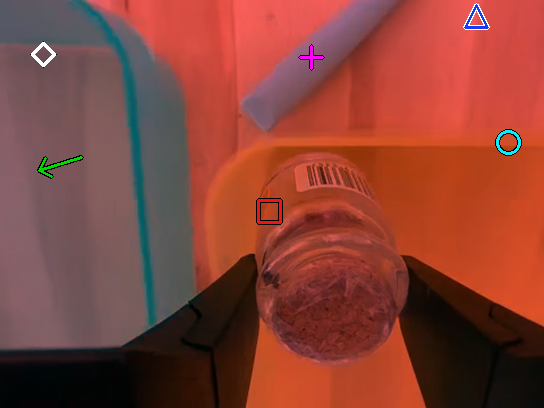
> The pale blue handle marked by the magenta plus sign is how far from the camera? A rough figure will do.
Roughly 13 cm.
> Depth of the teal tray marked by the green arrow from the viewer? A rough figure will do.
Roughly 16 cm.
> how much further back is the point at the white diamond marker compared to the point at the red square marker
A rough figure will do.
Roughly 4 cm.
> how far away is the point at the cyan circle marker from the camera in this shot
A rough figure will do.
Roughly 15 cm.
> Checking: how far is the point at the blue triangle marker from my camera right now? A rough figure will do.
Roughly 13 cm.
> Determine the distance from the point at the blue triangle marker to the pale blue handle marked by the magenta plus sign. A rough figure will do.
Roughly 6 cm.
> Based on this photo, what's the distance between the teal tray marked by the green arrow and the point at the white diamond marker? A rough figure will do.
Roughly 5 cm.
